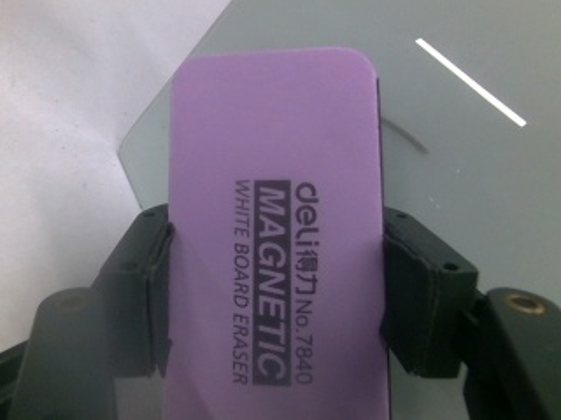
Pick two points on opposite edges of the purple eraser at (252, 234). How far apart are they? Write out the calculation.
Actual size ≈ 4.1 cm
Opposite edges: (176, 234), (381, 234)
Apparent size = 381 − 176 = 205 px
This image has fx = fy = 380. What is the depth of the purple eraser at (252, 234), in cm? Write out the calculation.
Distance from the camera = focal length × actual size ÷ apparent size = 380 × 4.1 ÷ 205 = 7.6 cm
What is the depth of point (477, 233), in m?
0.094
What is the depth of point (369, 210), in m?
0.074
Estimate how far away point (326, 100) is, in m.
0.079
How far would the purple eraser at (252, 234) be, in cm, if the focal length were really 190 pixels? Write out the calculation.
Distance from the camera = focal length × actual size ÷ apparent size = 190 × 4.1 ÷ 205 = 3.8 cm
